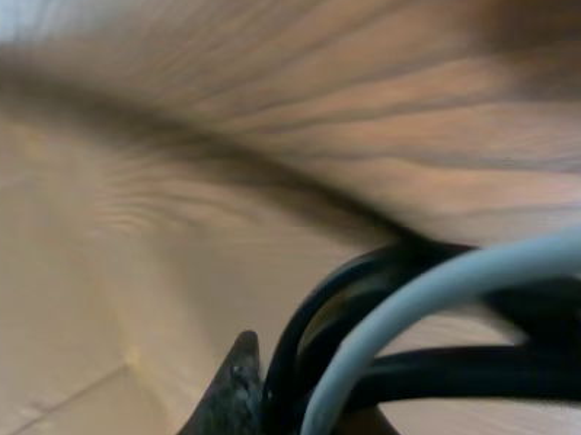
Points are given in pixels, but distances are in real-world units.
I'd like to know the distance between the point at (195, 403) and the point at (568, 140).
about 56.9 cm
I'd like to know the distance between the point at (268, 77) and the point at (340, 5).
about 5.0 cm
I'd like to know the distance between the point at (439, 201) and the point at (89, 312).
about 84.2 cm
